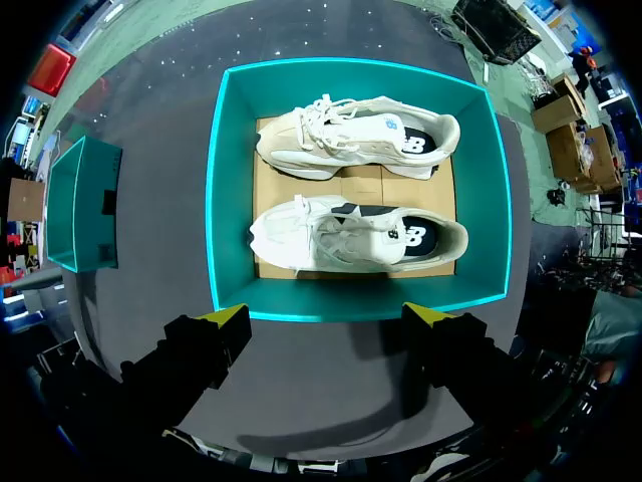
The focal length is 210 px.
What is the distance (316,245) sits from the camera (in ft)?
0.82

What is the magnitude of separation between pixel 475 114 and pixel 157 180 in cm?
59.4

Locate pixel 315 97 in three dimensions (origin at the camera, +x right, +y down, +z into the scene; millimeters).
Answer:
(-15, -198, 274)

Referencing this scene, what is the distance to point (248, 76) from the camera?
20.9 centimetres

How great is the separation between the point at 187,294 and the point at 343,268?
31.2 cm

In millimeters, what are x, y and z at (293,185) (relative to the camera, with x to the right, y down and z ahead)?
(-51, -72, 330)

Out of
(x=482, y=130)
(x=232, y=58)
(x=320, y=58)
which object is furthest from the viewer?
(x=232, y=58)

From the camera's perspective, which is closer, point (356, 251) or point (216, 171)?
point (216, 171)

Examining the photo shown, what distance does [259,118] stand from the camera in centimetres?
32.4

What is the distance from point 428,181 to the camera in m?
0.33

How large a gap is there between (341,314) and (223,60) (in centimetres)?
54.1

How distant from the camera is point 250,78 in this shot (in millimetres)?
214

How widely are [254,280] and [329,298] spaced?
130 mm

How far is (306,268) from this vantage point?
0.864 feet

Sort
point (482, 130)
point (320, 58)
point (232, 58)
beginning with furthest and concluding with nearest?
1. point (232, 58)
2. point (482, 130)
3. point (320, 58)

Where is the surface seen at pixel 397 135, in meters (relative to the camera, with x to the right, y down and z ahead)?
(0.091, -0.121, 0.239)

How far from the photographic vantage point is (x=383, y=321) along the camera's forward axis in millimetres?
342

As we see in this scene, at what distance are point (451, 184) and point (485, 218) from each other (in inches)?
4.13

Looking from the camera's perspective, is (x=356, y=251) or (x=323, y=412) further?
(x=323, y=412)

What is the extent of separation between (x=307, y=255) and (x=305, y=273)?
0.08 meters

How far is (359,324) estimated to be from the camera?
34.2 centimetres

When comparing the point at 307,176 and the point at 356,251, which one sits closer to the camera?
the point at 356,251

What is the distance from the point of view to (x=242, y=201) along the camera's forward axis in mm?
282
